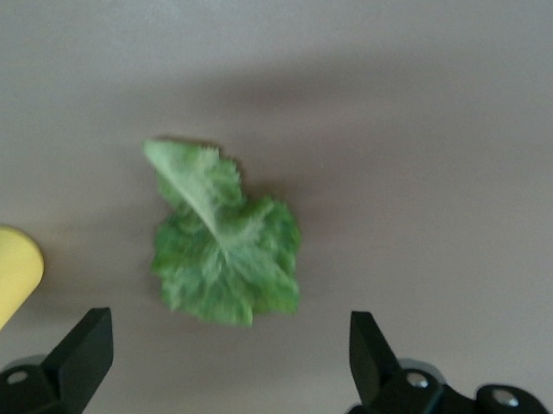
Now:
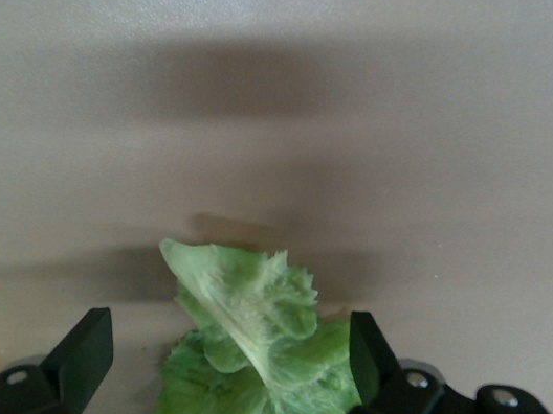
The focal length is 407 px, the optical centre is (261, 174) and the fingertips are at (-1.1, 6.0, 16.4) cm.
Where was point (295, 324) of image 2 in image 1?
[229, 196]
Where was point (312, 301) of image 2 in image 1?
[237, 180]
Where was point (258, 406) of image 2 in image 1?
[213, 254]
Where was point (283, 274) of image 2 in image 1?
[216, 162]
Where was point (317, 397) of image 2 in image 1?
[254, 251]
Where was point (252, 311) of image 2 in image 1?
[199, 186]
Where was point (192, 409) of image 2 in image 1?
[174, 263]
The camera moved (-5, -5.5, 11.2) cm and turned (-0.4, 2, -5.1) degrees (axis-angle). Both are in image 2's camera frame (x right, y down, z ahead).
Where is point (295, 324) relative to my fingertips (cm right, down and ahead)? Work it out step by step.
Match in image 1: (229, 196)
Lens distortion: small
Without the rotation = (229, 196) rotated by (0.4, -2, 5.1) degrees = (213, 190)
Parallax in y = 190 - 324 = -134 px
Pixels from centre = 190 - 174 = 16 px
Depth = (focal length * move down - pixels from centre * move ahead) / parallax = (407 * (-5.5) - 16 * 11.2) / (-134) = (-2238.5 - 179.2) / (-134) = -2417.7 / (-134) = 18.0 cm
Right of the camera = (x - centre x) * depth / focal length = (295 - 261) * 18.0 / 407 = 1.5 cm
Down from the camera = (y - centre y) * depth / focal length = (324 - 174) * 18.0 / 407 = 6.6 cm
From the fingertips = (right, down, depth) - fingertips = (1.5, 6.6, 18.0) - (-1.1, 6.0, 16.4) = (2.6, 0.6, 1.6) cm
Is that point where the fingertips would close? no
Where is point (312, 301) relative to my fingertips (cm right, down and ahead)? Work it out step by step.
Match in image 1: (237, 180)
Lens distortion: small
Without the rotation = (237, 180) rotated by (0.4, -2, 5.1) degrees = (222, 174)
Parallax in y = 174 - 301 = -127 px
Pixels from centre = 174 - 174 = 0 px
Depth = (focal length * move down - pixels from centre * move ahead) / parallax = (407 * (-5.5) - 0 * 11.2) / (-127) = (-2238.5 - 0) / (-127) = -2238.5 / (-127) = 17.6 cm
Right of the camera = (x - centre x) * depth / focal length = (312 - 261) * 17.6 / 407 = 2.2 cm
Down from the camera = (y - centre y) * depth / focal length = (301 - 174) * 17.6 / 407 = 5.5 cm
From the fingertips = (right, down, depth) - fingertips = (2.2, 5.5, 17.6) - (-1.1, 6.0, 16.4) = (3.3, -0.5, 1.2) cm
Is that point where the fingertips would close? maybe
